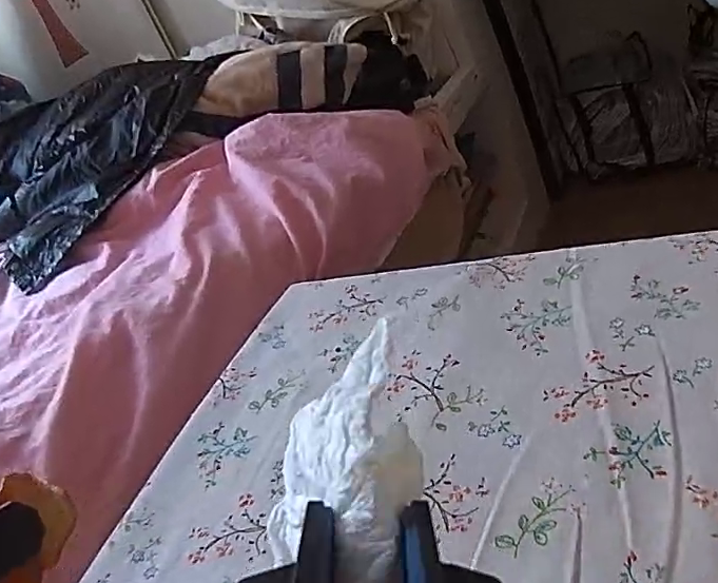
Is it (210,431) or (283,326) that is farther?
(283,326)

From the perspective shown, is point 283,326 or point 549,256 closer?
point 549,256

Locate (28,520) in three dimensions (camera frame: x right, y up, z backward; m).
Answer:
(-0.102, -0.067, -0.171)

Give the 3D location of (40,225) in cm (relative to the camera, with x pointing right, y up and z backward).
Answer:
(-40.6, 9.4, -75.9)

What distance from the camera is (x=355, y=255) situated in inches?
25.05

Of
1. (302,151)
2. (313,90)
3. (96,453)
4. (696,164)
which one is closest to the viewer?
(96,453)

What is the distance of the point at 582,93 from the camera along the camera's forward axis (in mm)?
1364

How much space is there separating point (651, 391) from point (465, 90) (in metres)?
0.881

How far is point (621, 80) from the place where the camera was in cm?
133.6

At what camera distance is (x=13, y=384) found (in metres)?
0.490

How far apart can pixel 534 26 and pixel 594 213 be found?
1.725 ft

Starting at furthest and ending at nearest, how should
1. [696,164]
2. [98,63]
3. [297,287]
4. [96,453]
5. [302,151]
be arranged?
[98,63] → [696,164] → [302,151] → [297,287] → [96,453]

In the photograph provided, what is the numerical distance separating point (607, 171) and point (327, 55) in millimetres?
839

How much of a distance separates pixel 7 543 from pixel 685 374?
310 mm

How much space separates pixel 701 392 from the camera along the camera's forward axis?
0.943 feet

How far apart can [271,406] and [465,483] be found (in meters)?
0.162

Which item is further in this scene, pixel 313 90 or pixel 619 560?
pixel 313 90

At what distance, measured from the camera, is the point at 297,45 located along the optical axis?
0.849 m

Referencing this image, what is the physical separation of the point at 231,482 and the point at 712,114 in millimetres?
1321

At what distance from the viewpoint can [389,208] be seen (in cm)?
68.8

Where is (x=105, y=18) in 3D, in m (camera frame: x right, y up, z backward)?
(-0.600, 0.669, -1.380)

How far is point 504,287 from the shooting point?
0.433 m

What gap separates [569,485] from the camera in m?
0.278
